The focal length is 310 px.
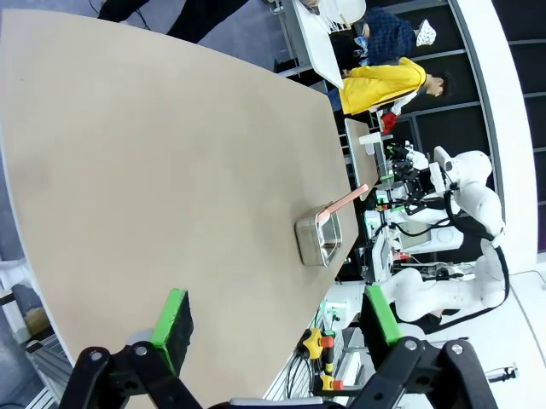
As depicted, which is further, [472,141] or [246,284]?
[472,141]

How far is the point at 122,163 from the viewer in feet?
1.000

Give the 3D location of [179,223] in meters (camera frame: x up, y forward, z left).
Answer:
(-0.018, 0.372, 0.115)

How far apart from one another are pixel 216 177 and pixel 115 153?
0.177m

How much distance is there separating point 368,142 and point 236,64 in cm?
207.1

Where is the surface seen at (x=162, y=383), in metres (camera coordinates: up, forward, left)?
(-0.053, 0.080, 0.033)

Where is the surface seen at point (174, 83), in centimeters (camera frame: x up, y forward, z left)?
(17.6, 39.4, 13.6)

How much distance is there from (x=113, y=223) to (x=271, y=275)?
0.335 metres

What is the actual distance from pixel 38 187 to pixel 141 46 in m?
0.234

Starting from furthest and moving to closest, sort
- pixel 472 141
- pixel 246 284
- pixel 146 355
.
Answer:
pixel 472 141 > pixel 246 284 > pixel 146 355

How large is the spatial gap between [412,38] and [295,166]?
253.8cm

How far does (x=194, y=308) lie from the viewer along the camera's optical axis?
1.216 ft

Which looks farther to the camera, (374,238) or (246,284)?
(374,238)

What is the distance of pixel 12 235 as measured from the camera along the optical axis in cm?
80.9

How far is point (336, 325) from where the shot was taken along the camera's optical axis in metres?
1.189

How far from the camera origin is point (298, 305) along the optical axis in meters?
0.642

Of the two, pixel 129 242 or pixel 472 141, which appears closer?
pixel 129 242

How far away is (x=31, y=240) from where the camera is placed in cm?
20.4

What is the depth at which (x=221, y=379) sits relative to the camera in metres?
0.386

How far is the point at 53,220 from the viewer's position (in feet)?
0.741

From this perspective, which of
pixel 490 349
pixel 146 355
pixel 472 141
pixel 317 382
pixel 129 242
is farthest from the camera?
pixel 472 141

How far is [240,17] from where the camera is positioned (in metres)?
2.643

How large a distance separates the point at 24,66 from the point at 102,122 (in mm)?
109
